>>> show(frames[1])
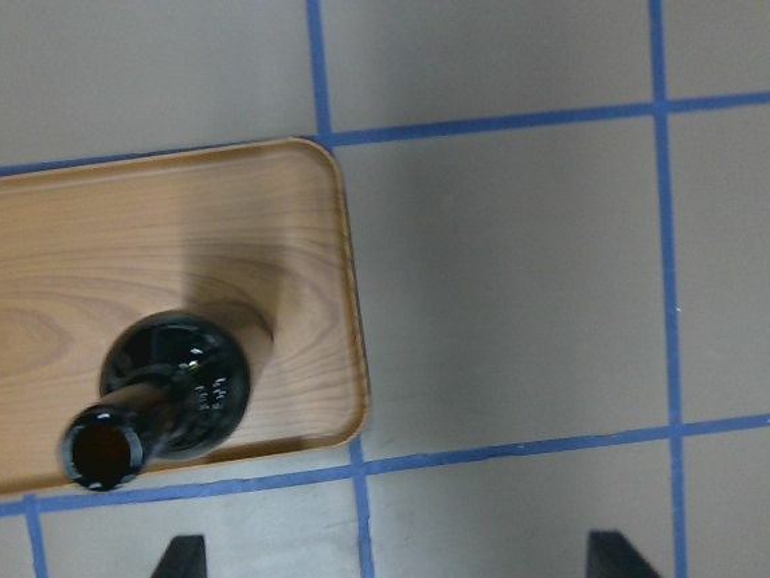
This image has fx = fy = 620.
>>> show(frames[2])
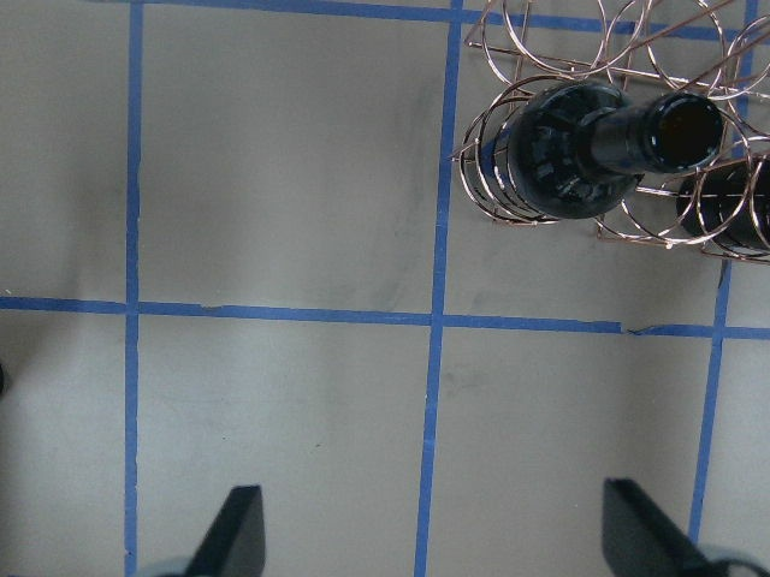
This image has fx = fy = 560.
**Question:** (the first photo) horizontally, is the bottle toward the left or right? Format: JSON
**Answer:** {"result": "left"}

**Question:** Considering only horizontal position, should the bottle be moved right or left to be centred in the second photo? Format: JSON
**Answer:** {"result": "left"}

